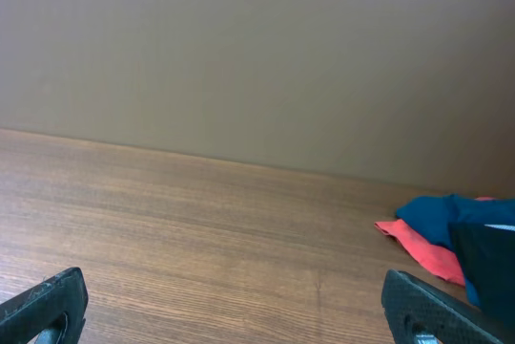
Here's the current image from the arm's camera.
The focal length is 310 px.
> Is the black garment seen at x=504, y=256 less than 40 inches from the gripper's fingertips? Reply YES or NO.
YES
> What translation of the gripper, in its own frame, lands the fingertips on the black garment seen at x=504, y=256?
12.1 inches to the right, 6.6 inches down, 8.5 inches forward
